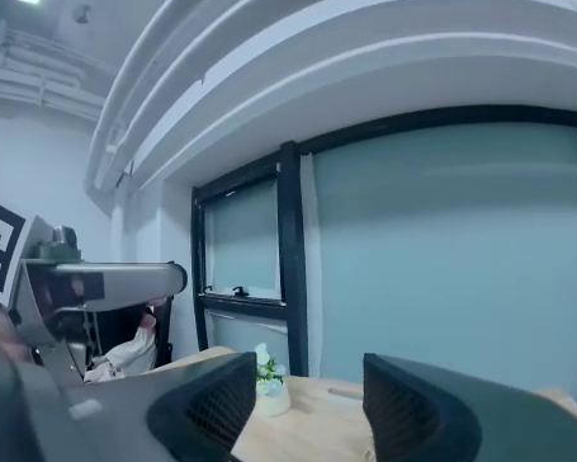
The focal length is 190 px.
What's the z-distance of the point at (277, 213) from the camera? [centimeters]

Roughly 111.9 centimeters

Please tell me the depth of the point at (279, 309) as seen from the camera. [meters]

Roughly 0.968 meters

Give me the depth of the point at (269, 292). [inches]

Roughly 43.4 inches

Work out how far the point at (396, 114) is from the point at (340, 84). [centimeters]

Roughly 32.7 centimeters

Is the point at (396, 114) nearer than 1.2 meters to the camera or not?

Yep

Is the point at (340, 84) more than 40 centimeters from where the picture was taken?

Yep

